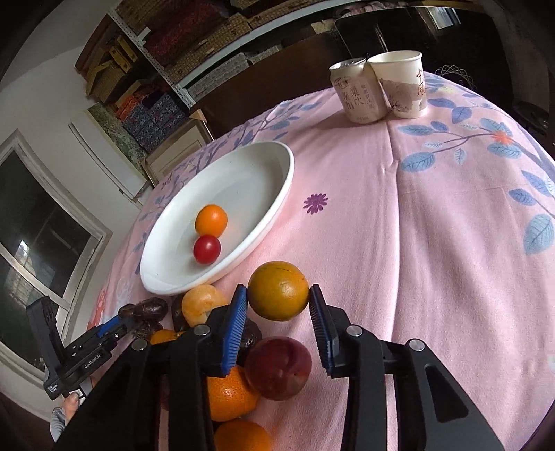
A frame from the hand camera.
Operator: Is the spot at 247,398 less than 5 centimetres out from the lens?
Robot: no
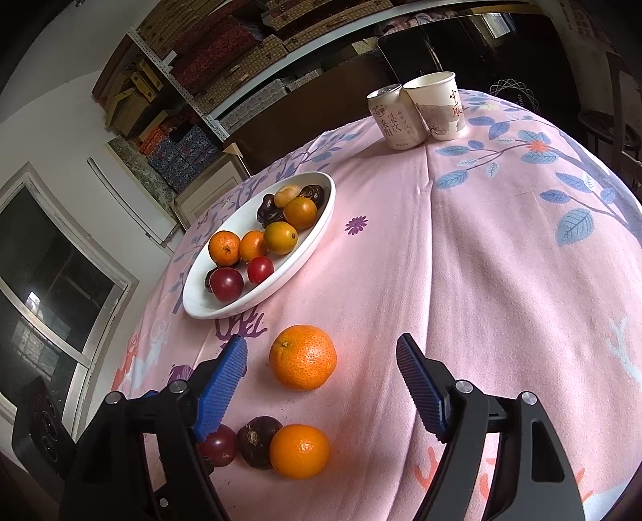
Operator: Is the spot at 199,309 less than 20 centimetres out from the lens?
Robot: no
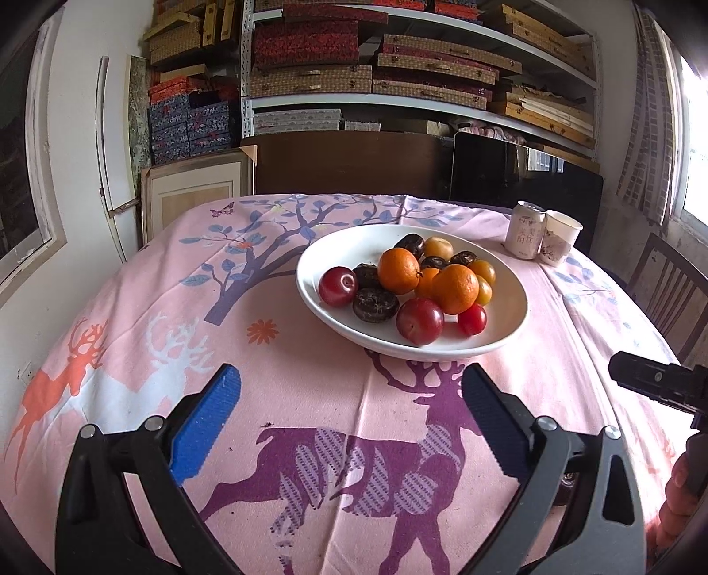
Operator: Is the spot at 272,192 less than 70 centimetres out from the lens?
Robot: no
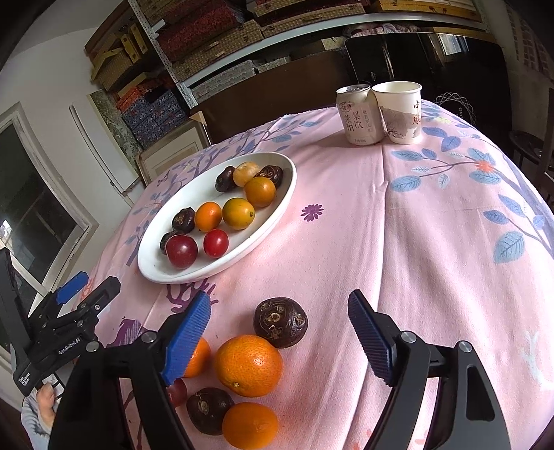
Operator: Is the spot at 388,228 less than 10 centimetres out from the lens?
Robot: no
